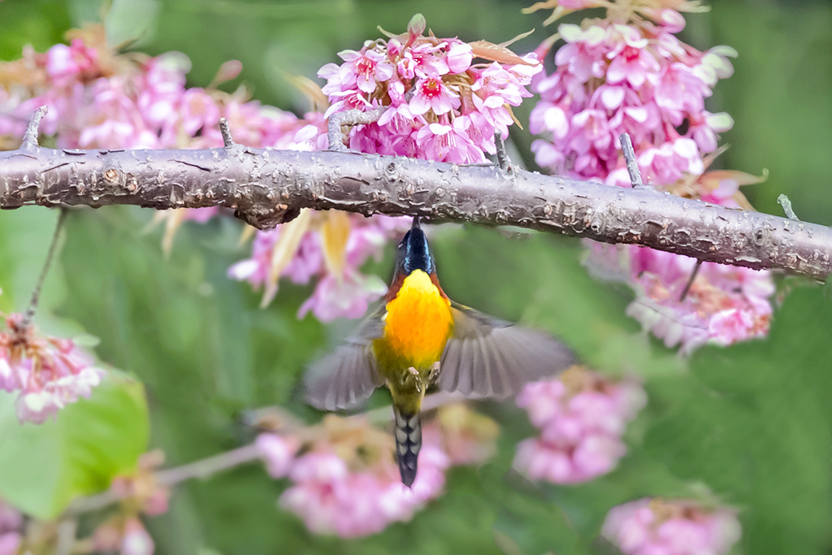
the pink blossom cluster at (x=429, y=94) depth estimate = 35.9 centimetres.
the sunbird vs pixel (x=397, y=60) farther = The sunbird.
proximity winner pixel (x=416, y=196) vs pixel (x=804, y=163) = Pixel (x=416, y=196).
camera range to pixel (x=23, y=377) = 44.8 centimetres.
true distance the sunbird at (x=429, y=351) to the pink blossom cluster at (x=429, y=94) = 11.8 centimetres.
